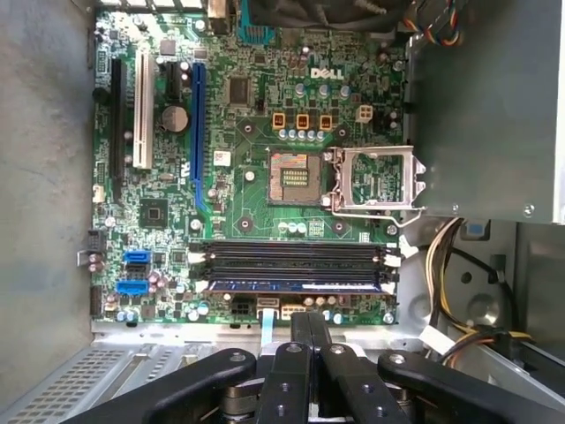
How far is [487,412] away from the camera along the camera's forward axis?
83 mm

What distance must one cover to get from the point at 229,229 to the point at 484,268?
220 millimetres

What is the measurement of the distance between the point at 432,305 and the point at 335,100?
188 millimetres

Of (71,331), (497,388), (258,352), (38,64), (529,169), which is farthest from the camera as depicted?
(258,352)

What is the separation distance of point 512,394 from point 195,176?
233 mm

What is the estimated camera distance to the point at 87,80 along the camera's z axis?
0.872 ft

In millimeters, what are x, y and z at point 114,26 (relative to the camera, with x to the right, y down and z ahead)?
(-132, -148, 270)

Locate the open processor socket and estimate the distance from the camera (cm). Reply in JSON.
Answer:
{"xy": [295, 174], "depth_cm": 27.9}

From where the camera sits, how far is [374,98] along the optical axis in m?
0.28

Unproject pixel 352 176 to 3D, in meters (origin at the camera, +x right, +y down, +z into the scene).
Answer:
(0.056, -0.032, 0.281)

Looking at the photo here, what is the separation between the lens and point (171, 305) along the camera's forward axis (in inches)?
10.97

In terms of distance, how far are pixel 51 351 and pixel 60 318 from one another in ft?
0.07

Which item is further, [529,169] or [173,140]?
[173,140]

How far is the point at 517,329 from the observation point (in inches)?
11.55

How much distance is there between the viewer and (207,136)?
0.28m

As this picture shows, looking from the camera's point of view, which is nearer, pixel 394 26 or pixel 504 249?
pixel 394 26

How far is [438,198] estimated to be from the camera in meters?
0.24

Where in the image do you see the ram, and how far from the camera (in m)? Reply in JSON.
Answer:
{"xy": [295, 285], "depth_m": 0.266}

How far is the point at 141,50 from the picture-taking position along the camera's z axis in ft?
0.89
